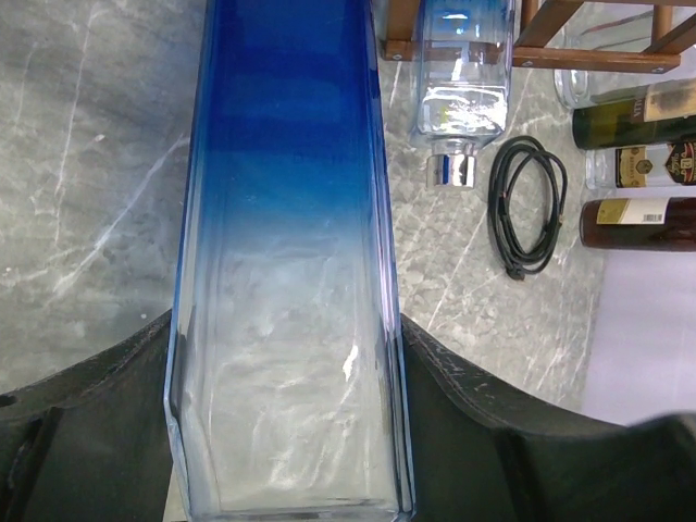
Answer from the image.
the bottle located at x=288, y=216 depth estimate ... 13 centimetres
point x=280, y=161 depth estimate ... 14 centimetres
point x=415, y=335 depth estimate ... 12 centimetres
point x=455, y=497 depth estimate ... 8 centimetres
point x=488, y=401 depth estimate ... 8 centimetres
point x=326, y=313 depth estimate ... 12 centimetres
